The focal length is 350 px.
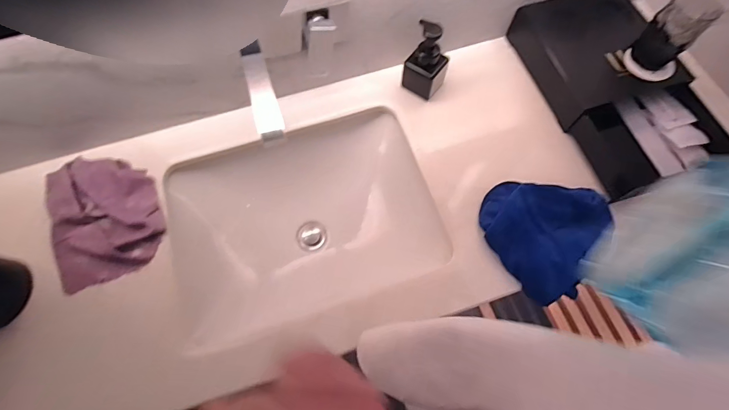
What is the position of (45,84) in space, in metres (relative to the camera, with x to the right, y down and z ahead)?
(-0.550, -0.207, 0.606)

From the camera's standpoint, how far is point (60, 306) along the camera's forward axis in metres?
0.588

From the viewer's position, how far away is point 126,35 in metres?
0.644

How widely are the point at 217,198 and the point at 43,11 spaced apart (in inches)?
14.84

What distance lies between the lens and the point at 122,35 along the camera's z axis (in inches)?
25.08

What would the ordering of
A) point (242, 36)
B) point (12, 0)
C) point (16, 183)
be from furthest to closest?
point (242, 36) > point (16, 183) > point (12, 0)

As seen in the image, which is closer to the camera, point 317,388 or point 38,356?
point 317,388

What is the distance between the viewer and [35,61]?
0.535 meters

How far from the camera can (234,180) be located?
0.751m

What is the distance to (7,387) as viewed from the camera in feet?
1.923

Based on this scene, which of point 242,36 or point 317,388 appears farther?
point 242,36

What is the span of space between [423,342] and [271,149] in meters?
0.579

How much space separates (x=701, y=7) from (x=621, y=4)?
14.9 centimetres

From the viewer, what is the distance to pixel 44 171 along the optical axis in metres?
0.723

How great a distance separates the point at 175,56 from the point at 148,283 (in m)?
0.504

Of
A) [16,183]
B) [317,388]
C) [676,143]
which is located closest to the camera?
[317,388]

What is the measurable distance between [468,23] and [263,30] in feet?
1.886

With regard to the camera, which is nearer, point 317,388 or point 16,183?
point 317,388

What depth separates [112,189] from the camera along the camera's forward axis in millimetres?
635

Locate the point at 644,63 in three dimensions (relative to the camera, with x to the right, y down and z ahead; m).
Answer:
(0.519, -0.262, 0.655)

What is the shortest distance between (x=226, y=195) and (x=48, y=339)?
1.227 ft

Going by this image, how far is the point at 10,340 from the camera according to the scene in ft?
1.794

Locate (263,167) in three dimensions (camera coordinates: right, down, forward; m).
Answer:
(-0.223, -0.082, 0.778)
